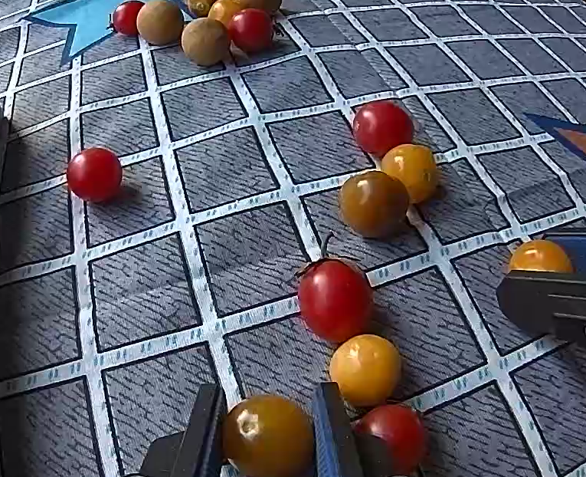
Q1. For this image, determine the depth of the orange-yellow tomato located at [266, 437].
(1) 105 millimeters (2) 74 millimeters (3) 52 millimeters
A1. (1) 105 millimeters

Q2. Does point [202, 264] appear deeper in the image than point [34, 50]?
(1) No (2) Yes
A2. (1) No

Q3. Camera distance of point [29, 99]?
(1) 215 millimeters (2) 387 millimeters
A3. (1) 215 millimeters

Q4. Need depth of point [142, 136] from the camera.
(1) 325 millimeters (2) 195 millimeters
A4. (2) 195 millimeters

